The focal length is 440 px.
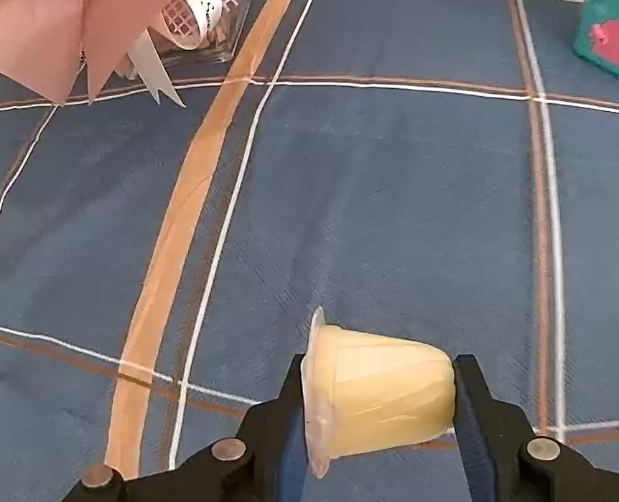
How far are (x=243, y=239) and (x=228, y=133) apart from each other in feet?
0.288

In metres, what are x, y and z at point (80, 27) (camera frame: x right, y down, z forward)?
(-0.154, -0.141, 0.232)

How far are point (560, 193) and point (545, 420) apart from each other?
0.139 metres

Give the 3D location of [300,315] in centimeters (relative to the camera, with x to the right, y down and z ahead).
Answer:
(-0.5, 3.5, 23.6)

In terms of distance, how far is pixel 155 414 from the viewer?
223 millimetres

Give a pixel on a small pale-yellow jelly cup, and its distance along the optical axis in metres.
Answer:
[378, 393], 0.101 metres

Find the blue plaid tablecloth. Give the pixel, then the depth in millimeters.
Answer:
(383, 164), 269 millimeters

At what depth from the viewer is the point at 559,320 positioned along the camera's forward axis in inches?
8.24

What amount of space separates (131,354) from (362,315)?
5.37 inches

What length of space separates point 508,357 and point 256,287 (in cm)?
14.2

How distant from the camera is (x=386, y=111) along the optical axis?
288mm

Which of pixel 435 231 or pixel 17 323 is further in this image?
pixel 17 323

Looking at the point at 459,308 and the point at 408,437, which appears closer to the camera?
the point at 408,437

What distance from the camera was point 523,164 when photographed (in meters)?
0.253

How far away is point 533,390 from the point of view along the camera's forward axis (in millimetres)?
197

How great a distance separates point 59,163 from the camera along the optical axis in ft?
1.075

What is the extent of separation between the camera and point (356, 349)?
10.9 centimetres

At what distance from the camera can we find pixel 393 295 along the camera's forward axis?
232mm

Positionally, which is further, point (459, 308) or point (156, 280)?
point (156, 280)
